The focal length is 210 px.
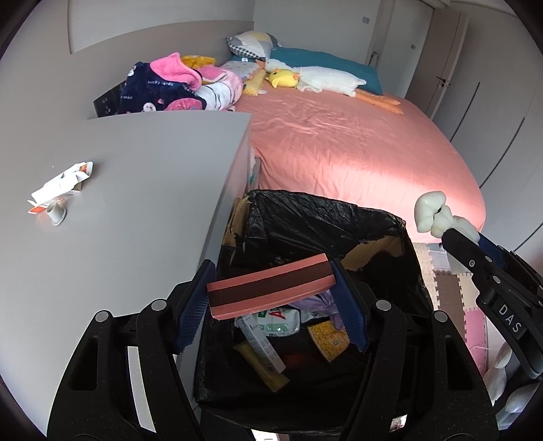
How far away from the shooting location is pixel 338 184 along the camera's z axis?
2.773 ft

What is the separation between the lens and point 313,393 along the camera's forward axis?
12.34 inches

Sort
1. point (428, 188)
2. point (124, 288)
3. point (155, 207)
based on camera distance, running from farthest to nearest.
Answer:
1. point (428, 188)
2. point (155, 207)
3. point (124, 288)

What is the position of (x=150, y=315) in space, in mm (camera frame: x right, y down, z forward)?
(-46, 38, 63)

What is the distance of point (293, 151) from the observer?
79.9 cm

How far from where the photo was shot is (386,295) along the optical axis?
370 millimetres

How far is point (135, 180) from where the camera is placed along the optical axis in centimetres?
24.5

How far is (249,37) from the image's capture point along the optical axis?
1309 millimetres

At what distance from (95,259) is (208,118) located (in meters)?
0.307

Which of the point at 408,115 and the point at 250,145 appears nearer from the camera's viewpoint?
the point at 250,145

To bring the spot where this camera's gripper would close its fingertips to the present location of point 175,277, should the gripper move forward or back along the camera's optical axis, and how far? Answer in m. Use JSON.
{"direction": "forward", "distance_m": 0.048}

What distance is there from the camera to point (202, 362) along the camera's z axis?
0.193 meters

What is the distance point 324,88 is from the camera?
1.294 m

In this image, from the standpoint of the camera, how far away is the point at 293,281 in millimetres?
100

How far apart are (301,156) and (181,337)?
80.1 centimetres

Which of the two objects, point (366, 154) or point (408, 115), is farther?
point (408, 115)

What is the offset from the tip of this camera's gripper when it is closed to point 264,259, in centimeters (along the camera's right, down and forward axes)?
(-1.8, 6.0, 31.4)

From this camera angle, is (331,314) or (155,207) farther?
(331,314)

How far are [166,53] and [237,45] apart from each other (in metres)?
0.948

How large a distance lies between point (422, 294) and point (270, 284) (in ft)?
1.029

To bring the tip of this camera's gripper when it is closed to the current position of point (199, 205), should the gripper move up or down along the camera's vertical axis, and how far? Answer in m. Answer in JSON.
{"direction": "up", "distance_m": 0.046}

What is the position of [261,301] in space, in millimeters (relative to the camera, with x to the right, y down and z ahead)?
(-6, 41, 95)

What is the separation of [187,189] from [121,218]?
0.094 m

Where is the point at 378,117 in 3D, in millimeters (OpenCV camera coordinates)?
(701, -650, 1146)

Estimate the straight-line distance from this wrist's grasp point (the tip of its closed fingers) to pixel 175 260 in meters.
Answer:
0.113

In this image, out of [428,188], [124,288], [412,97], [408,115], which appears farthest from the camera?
[412,97]

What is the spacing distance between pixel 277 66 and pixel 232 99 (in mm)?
754
